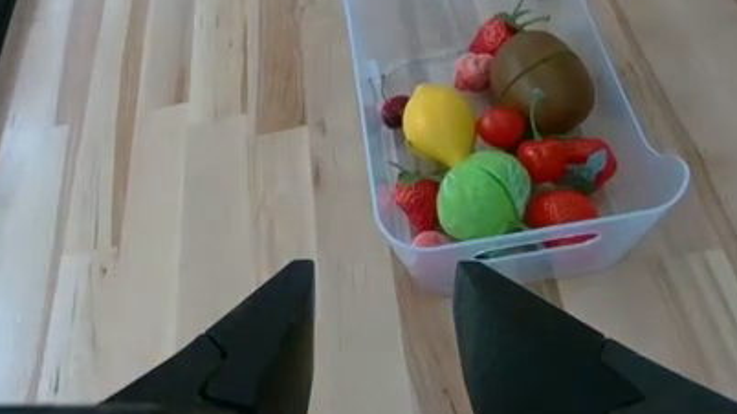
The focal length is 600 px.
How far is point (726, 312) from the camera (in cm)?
29.4
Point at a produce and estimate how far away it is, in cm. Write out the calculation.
Pixel: (486, 185)
Opposite edges: (439, 195), (528, 195)
Size in pixels = 528 − 439 = 89 px
Real size ≈ 4.6 cm
Depth = focal length × real size ÷ size in pixels = 600 × 4.6 ÷ 89 = 31.0 cm
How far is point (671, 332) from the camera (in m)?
0.295
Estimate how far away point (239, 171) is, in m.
0.401
